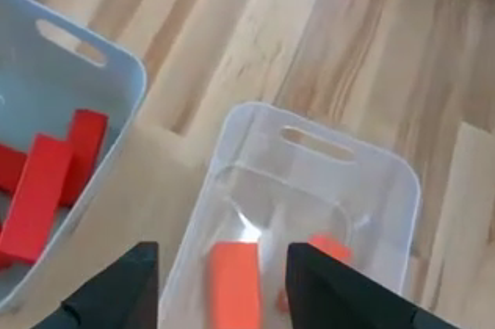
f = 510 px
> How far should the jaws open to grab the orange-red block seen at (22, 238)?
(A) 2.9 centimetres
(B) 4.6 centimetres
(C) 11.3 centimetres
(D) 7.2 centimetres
A
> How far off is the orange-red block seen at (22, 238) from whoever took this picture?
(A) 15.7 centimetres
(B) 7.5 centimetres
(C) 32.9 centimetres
C
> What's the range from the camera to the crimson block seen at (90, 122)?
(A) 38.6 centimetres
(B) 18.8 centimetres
A
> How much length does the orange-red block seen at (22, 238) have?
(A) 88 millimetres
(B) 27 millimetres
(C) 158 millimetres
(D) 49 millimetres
A
